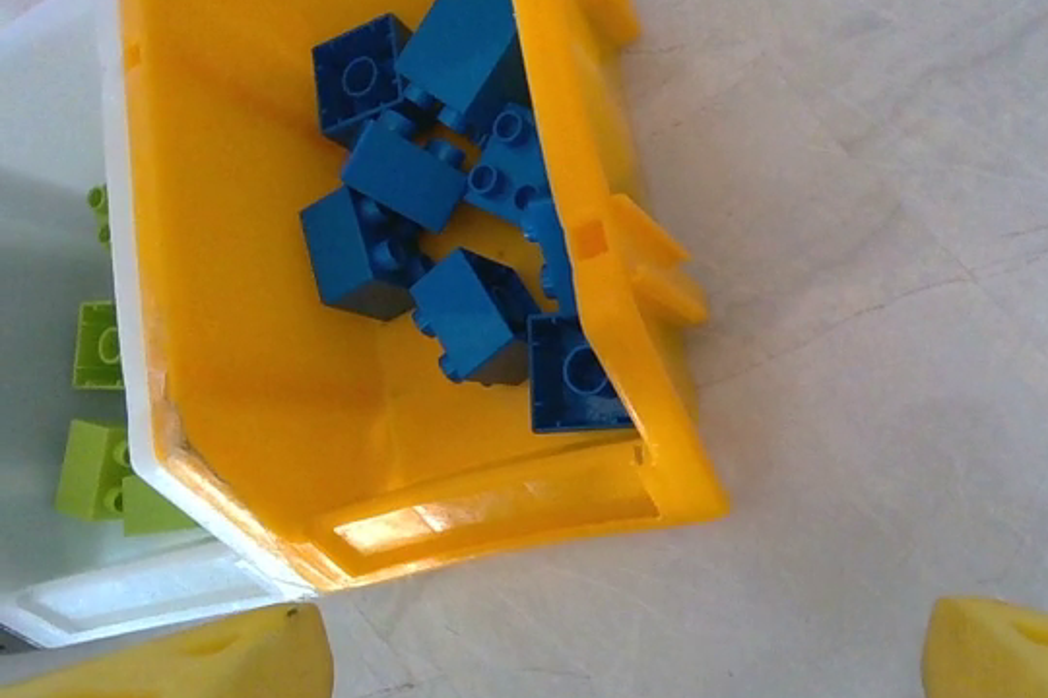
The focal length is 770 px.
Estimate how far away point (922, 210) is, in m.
0.195
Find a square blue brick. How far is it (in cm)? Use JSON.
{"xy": [472, 303], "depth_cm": 20.3}
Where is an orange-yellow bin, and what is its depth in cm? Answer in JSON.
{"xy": [313, 419], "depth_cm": 22.0}
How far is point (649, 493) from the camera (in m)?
0.170
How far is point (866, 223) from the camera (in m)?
0.200
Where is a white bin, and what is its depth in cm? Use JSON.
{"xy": [80, 582], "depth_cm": 23.4}
